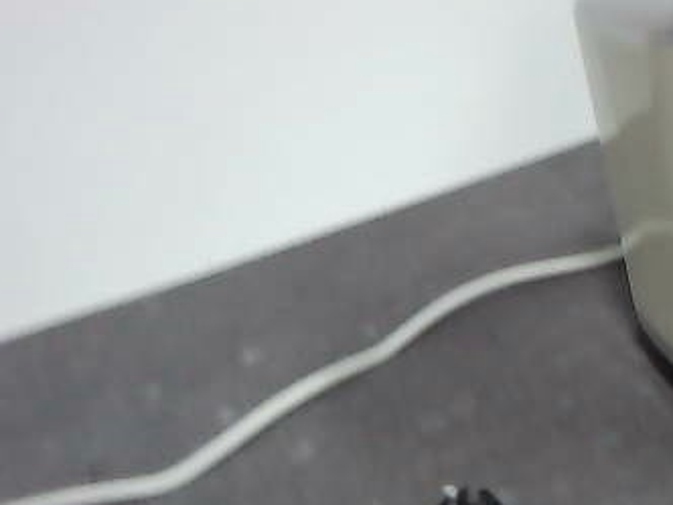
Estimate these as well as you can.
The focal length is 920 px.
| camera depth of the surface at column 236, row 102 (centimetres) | 76.4 |
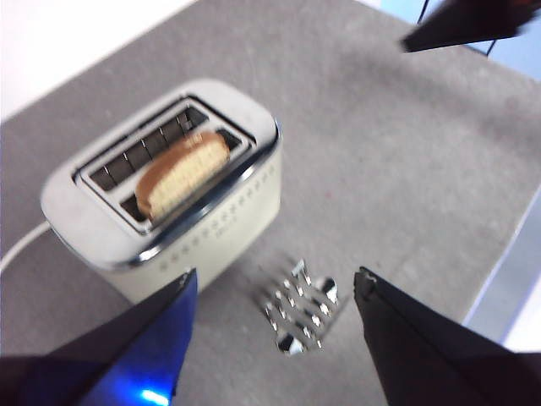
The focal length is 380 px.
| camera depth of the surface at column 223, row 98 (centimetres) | 46.4 |
